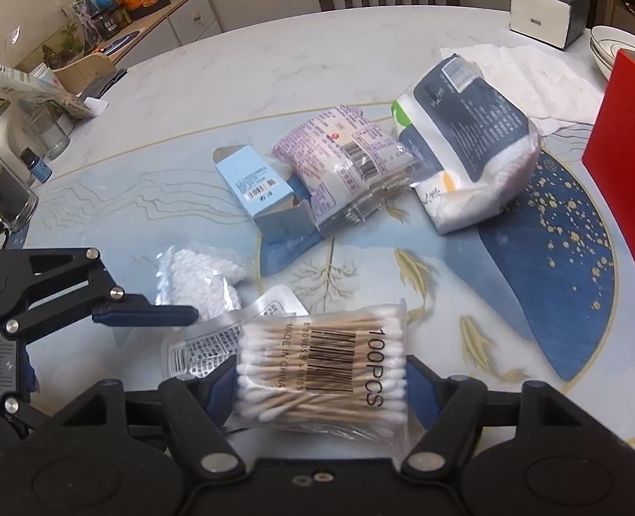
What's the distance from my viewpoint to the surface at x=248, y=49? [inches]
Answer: around 17.1 in
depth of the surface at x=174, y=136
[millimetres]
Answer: around 345 mm
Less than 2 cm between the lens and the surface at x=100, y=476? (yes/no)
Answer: no
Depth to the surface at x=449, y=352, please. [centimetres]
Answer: around 17.2 cm
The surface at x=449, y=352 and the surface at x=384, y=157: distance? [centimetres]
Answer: around 12.1 cm
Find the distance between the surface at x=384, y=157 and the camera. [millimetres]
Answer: around 208 mm
